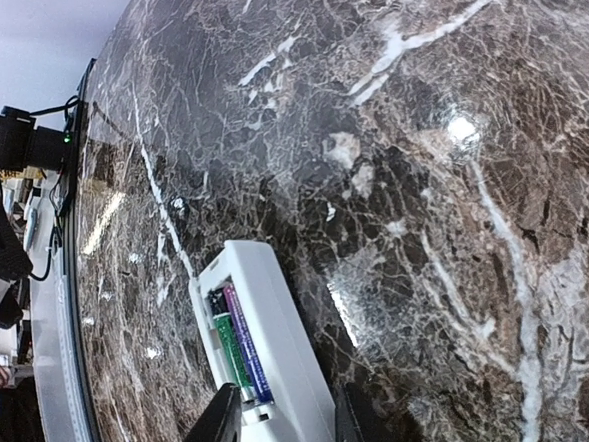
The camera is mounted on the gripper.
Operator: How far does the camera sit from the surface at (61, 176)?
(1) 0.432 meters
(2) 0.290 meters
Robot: (1) 0.432 meters
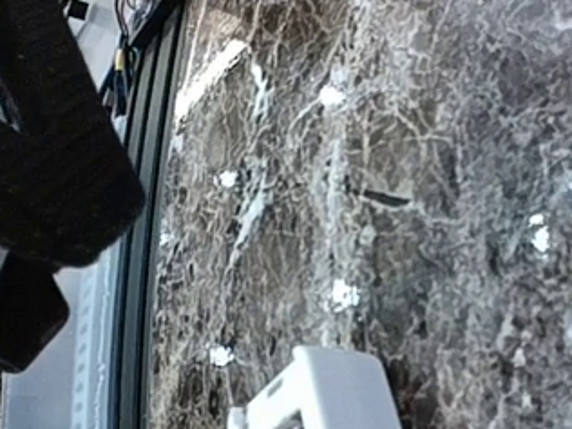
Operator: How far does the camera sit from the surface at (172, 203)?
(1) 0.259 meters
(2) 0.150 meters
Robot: (1) 0.259 meters
